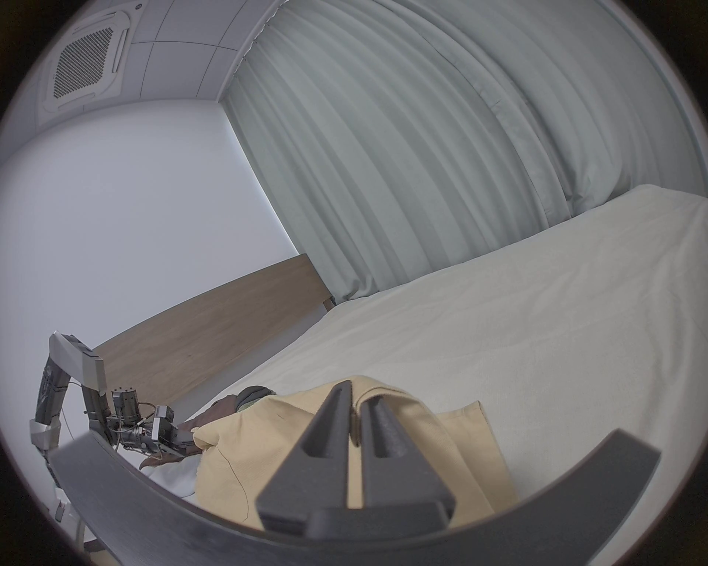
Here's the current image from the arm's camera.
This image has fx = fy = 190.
depth to the surface at (381,313): 78.5 cm
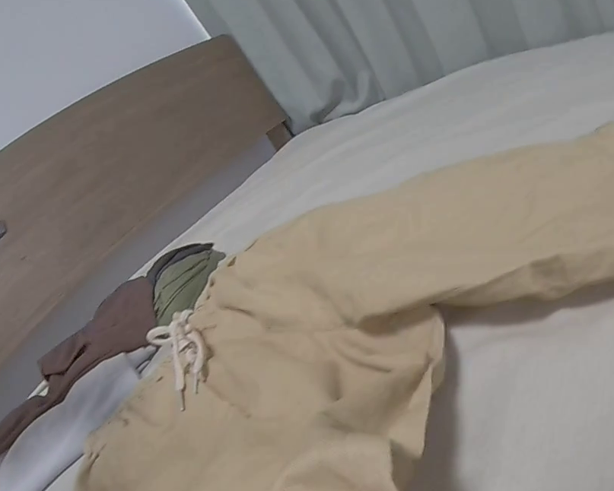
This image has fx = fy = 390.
depth to the surface at (596,401): 11.7 cm
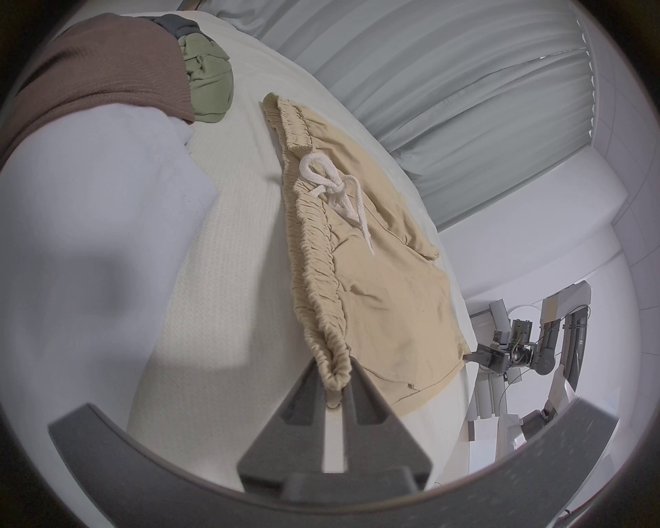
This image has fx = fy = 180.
depth to the surface at (474,304): 195.7 cm
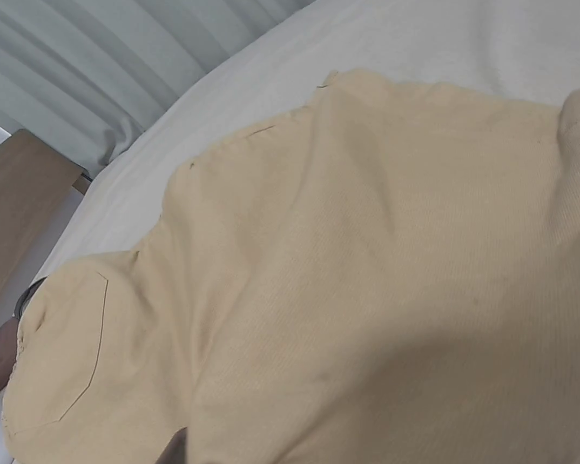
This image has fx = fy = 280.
depth to the surface at (248,62): 63.0 cm
